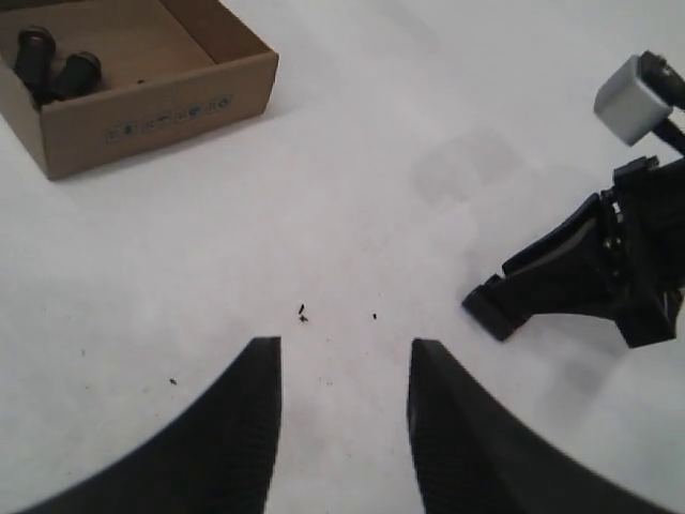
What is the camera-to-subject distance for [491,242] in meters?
0.386

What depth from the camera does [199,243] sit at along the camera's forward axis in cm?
30.2

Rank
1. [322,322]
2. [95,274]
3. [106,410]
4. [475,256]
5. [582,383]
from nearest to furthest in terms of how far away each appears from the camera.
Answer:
[106,410]
[95,274]
[322,322]
[582,383]
[475,256]

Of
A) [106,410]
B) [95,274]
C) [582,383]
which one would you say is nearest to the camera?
[106,410]

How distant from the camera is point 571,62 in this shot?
61.2 centimetres

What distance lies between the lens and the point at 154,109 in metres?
0.300

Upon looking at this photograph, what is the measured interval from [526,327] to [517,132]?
0.688 ft

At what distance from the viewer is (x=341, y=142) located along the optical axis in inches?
15.56

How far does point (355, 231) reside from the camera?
0.347m

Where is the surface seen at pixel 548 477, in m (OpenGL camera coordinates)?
(0.026, -0.031, -0.068)

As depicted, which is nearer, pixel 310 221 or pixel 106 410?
pixel 106 410

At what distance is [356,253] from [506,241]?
12.5cm

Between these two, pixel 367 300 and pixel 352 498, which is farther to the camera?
pixel 367 300

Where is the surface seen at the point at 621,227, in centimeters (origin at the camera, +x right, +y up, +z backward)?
(14.2, 0.3, -27.3)

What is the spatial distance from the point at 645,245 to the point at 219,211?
228mm

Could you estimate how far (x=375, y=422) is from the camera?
0.275m

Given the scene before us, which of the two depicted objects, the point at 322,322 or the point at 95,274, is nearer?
the point at 95,274

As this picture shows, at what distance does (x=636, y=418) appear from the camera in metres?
0.333

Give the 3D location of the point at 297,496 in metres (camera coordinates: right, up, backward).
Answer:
(-0.021, -0.119, -0.241)

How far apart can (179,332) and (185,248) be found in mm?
51

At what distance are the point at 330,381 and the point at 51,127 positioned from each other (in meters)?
0.189

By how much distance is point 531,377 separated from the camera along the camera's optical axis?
325mm

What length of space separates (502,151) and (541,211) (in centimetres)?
6.6
